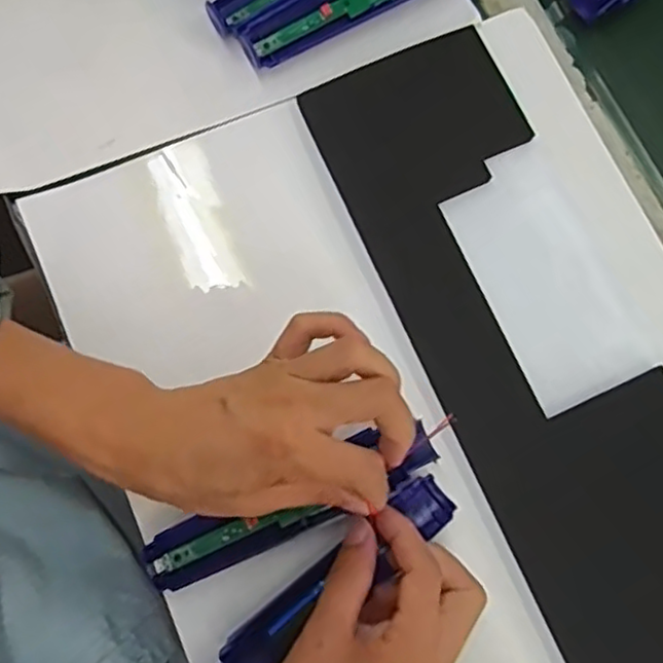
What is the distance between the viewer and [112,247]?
0.477 meters

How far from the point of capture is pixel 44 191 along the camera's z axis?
1.405ft

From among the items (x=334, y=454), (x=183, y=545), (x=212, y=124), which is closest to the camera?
(x=334, y=454)

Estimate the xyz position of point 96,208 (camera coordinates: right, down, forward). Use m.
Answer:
(-0.158, -0.083, 0.453)

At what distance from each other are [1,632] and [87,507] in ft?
0.368

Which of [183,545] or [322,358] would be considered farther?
[183,545]

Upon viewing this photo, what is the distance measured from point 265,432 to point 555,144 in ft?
0.930

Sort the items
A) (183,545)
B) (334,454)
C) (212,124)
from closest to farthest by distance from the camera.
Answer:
(334,454) < (183,545) < (212,124)

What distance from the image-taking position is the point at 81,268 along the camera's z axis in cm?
47.6

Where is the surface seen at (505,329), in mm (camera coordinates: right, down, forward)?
(110, -2, 438)

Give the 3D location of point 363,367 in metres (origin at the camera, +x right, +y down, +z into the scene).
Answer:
(0.015, 0.017, 0.336)

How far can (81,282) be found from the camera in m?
0.481

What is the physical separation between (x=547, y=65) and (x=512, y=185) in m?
0.095

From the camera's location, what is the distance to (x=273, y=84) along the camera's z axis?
0.447m

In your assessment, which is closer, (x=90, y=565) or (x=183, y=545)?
(x=183, y=545)

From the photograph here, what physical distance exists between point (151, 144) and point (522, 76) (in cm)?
25.5

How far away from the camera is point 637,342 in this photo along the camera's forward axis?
428mm

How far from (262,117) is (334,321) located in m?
0.176

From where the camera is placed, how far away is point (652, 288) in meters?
0.438

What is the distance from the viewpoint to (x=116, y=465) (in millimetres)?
329

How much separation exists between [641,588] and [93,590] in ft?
1.135

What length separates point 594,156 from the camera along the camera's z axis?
1.494 feet

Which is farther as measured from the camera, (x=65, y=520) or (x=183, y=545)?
(x=65, y=520)
